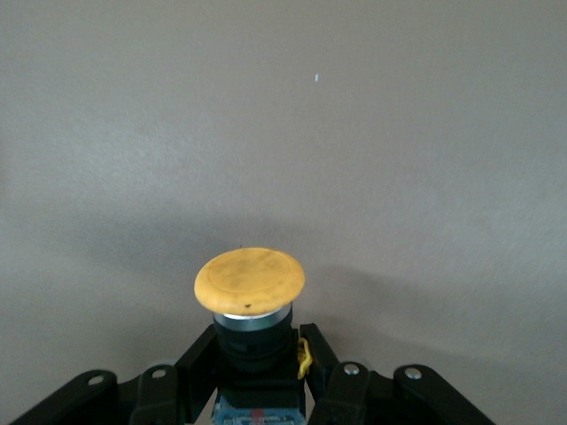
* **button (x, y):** (x=250, y=282)
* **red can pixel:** Can't see any red can.
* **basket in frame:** No.
